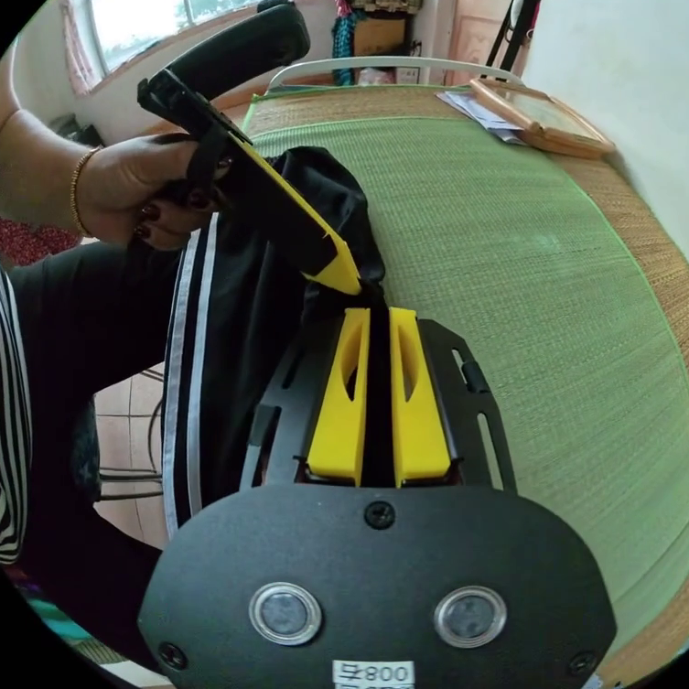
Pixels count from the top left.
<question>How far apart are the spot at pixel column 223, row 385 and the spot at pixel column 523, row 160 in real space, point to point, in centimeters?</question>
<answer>roughly 59.4 centimeters</answer>
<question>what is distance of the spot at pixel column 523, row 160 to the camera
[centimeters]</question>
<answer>roughly 32.5 centimeters</answer>
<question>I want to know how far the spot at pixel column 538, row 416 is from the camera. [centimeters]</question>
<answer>roughly 19.3 centimeters</answer>
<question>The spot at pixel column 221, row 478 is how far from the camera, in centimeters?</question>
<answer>roughly 19.4 centimeters</answer>
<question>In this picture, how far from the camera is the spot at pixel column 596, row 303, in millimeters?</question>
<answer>roughly 220 millimeters</answer>
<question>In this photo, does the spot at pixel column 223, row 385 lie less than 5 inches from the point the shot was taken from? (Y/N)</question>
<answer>N</answer>
